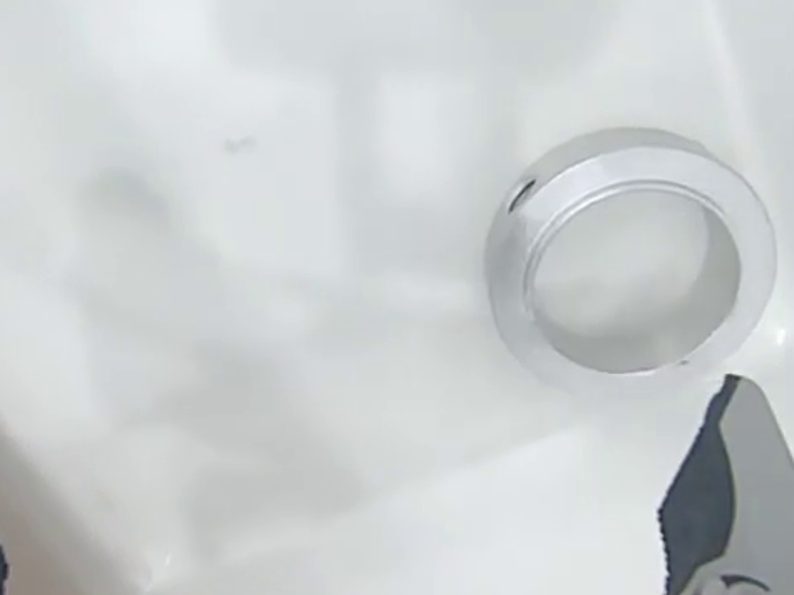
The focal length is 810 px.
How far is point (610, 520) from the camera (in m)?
0.18
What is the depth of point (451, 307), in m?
0.17
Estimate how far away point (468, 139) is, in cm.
14.9
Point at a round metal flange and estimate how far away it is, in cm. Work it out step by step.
Location: (712, 269)
Opposite edges: (486, 272), (772, 237)
Span in pixels = √((772 − 486)² + (272 − 237)²) = 288 px
True span ≈ 4.9 cm
Depth = focal length × true span / span in pixels = 810 × 4.9 / 288 = 13.8 cm
